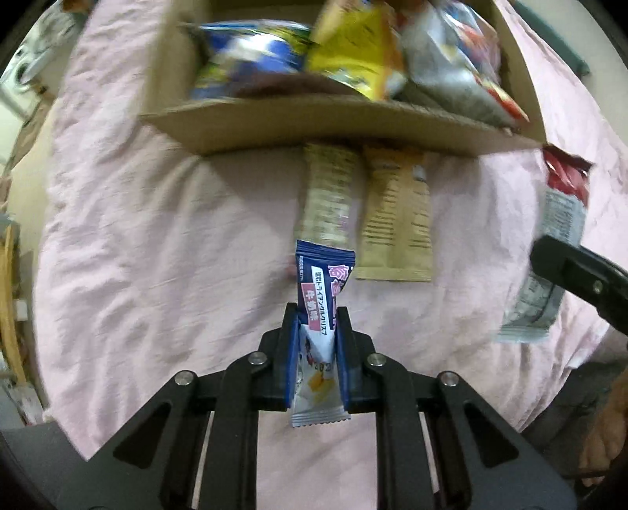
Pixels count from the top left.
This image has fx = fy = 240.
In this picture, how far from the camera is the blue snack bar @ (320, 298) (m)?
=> 0.106
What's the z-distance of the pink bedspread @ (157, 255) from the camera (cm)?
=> 14.3
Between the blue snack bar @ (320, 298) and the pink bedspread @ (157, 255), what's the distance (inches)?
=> 4.7
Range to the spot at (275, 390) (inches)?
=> 2.7
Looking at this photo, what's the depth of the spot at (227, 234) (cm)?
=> 15.2
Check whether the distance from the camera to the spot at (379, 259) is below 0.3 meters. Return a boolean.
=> True
